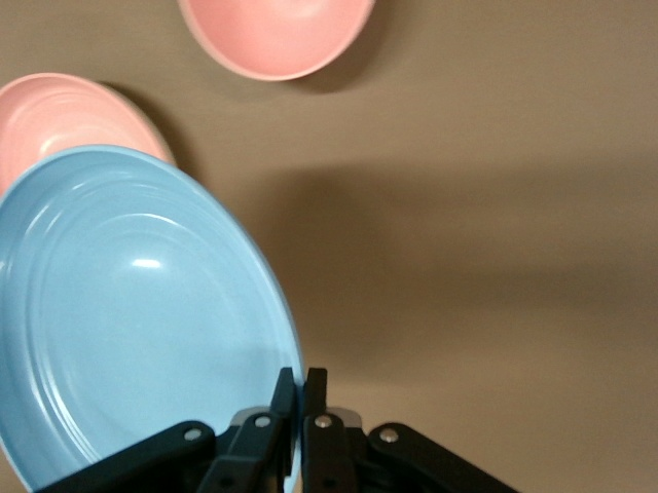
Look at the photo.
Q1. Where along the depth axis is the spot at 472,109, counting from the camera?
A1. About 30.1 cm.

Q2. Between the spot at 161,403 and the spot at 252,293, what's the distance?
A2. About 8.2 cm.

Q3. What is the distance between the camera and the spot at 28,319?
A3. About 20.2 cm.

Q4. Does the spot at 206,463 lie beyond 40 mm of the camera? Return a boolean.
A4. True

